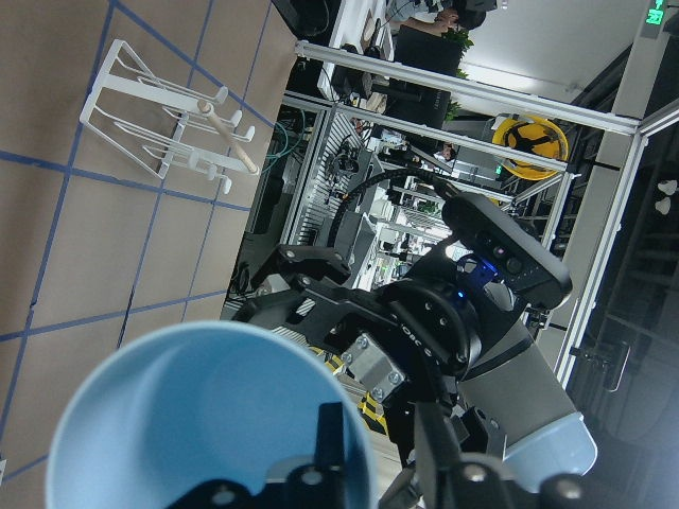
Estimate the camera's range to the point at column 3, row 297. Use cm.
I'd say 64.2 centimetres.
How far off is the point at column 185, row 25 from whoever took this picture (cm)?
Close to 84.0 centimetres.
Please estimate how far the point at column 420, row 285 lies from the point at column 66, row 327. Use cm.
About 70.0 centimetres apart.
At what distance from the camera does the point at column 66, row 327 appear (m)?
It's roughly 0.781 metres from the lens.
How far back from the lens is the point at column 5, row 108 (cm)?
I'd say 56.2 centimetres.
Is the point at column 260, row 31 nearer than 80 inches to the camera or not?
yes
